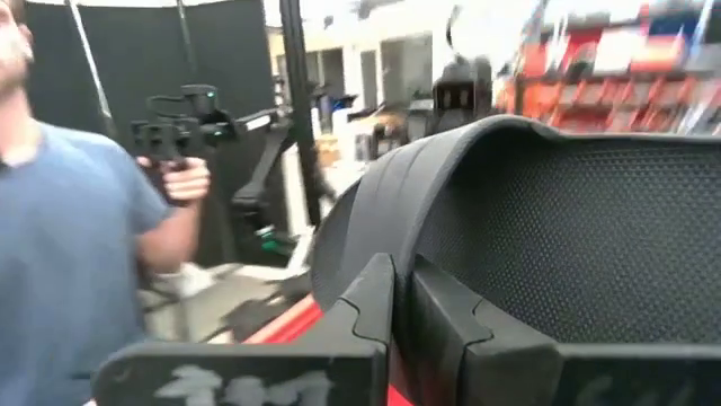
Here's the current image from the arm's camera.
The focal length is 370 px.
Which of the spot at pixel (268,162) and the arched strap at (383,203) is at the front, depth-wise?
arched strap at (383,203)

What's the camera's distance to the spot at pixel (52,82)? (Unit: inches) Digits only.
68.0

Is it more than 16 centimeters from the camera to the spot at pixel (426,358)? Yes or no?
no

